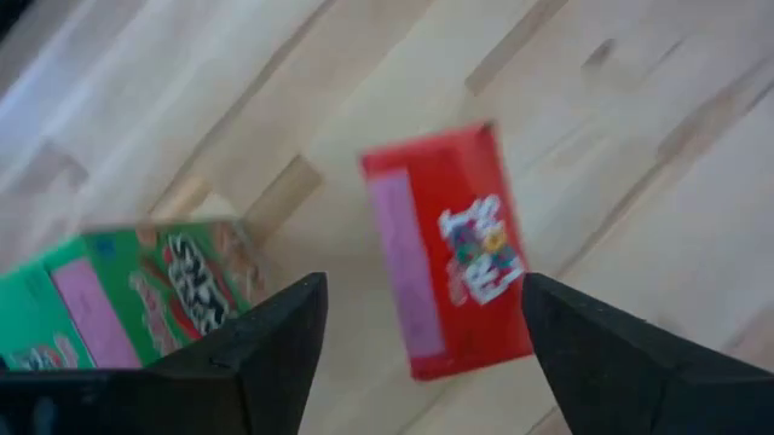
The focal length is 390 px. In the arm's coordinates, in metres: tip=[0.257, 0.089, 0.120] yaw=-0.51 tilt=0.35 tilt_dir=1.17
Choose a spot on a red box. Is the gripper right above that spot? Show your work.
Red box: at (454, 247)
Going straight down, the gripper lands at: (425, 284)
Gap right in the image ≈ 0.008 m
Gap up in the image ≈ 0.012 m
Image right, in the arm's axes = (cos(yaw), sin(yaw)) = (cos(-0.51), sin(-0.51)) = (0.873, -0.488)
Image up, in the arm's axes = (-sin(yaw), cos(yaw)) = (0.488, 0.873)
Move = gap right × image right + gap up × image up = 0.008 × (0.873, -0.488) + 0.012 × (0.488, 0.873) = (0.013, 0.007) m
Target = tip + move = (0.257, 0.089) + (0.013, 0.007) = (0.270, 0.096) m
Length of the move = √(0.013² + 0.007²) = 0.015 m
Lined up (within 0.02 m)? 0.015 < 0.02, so yes
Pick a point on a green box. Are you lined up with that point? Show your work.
Green box: at (133, 296)
Going straight down, the gripper lands at: (425, 284)
Gap right in the image ≈ -0.101 m
Gap up in the image ≈ -0.007 m
Image right, in the arm's axes = (cos(yaw), sin(yaw)) = (cos(-0.51), sin(-0.51)) = (0.873, -0.488)
Image up, in the arm's axes = (-sin(yaw), cos(yaw)) = (0.488, 0.873)
Move = gap right × image right + gap up × image up = -0.101 × (0.873, -0.488) + (-0.007) × (0.488, 0.873) = (-0.092, 0.043) m
Target = tip + move = (0.257, 0.089) + (-0.092, 0.043) = (0.165, 0.132) m
Length of the move = √((-0.092)² + 0.043²) = 0.102 m
Lined up (within 0.02 m)? 0.102 ≥ 0.02, so no
